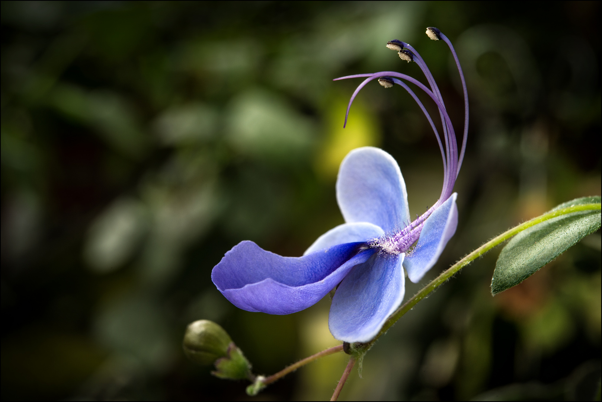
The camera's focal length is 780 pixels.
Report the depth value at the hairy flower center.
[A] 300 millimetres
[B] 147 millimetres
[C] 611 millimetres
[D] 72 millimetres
D
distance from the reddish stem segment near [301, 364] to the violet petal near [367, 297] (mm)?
12 millimetres
